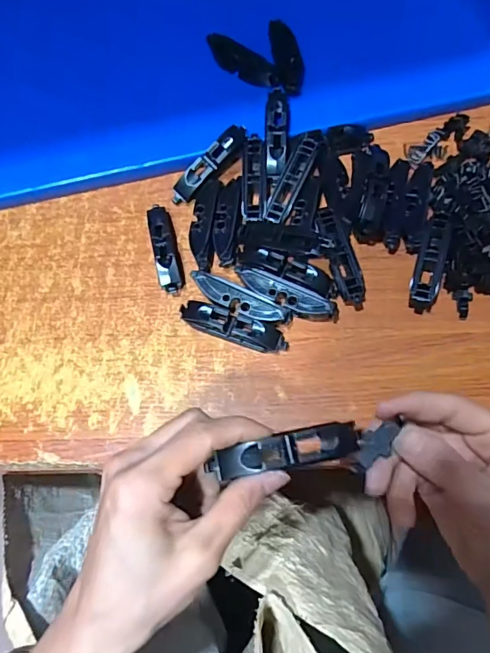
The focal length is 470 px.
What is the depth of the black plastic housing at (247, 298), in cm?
35.2
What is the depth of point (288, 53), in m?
0.404
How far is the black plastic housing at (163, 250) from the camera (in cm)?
37.4
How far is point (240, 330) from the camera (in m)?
0.336
